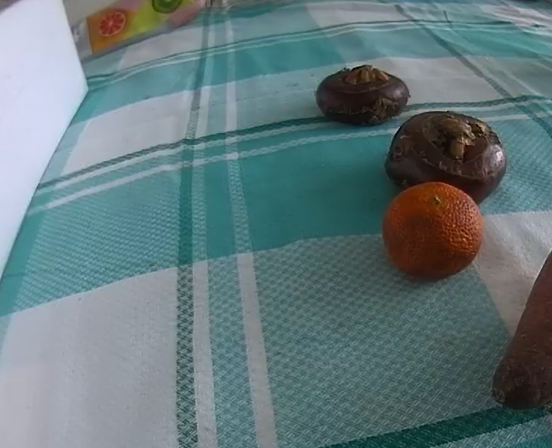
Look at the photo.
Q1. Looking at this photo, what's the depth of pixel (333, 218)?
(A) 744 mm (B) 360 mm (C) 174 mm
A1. C

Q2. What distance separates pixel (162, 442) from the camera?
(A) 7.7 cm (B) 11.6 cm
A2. B

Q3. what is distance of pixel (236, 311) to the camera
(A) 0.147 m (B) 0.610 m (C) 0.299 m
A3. A

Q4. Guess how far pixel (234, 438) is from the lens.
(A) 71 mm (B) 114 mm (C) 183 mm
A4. B

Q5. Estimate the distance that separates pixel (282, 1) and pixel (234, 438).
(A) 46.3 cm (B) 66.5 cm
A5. A

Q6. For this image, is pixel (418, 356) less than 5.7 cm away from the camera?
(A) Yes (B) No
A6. B

